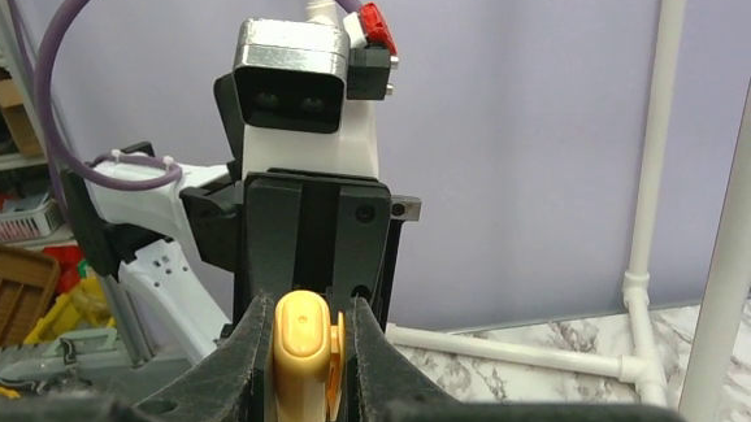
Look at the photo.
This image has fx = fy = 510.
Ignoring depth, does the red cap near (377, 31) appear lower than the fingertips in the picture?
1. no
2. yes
1.

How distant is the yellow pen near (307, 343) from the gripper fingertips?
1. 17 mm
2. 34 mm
2.

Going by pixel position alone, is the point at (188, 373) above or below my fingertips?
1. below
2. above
1.

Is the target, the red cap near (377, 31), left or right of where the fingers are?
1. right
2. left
1.

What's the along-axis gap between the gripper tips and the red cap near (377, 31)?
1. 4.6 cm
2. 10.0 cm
2.

